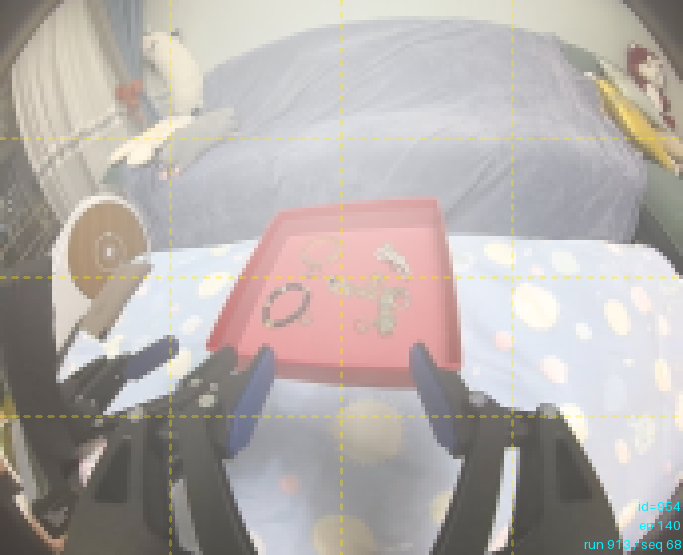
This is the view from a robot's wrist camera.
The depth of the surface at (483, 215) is 26.7 in.
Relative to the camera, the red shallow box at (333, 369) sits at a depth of 8.1 in.
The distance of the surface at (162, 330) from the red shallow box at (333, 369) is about 11.7 in.
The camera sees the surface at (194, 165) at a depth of 37.0 in.
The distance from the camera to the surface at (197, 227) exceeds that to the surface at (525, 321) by 29.2 in.
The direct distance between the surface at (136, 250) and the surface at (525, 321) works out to 54.3 in.
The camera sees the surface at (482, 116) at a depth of 27.1 in.
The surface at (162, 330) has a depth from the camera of 13.0 in.
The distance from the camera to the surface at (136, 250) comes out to 37.6 in.
